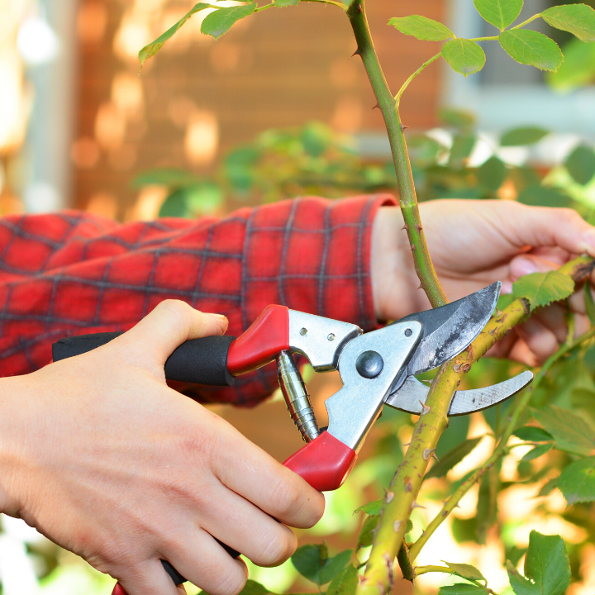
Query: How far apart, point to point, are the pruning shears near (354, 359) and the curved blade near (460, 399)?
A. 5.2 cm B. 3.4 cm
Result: A
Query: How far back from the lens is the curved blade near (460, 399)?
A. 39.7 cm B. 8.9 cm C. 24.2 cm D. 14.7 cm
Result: A
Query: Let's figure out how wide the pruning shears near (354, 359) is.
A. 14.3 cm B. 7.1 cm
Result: B
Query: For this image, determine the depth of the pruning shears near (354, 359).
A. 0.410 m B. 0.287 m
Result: A
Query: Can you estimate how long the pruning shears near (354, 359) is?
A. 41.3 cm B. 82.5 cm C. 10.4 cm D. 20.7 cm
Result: D
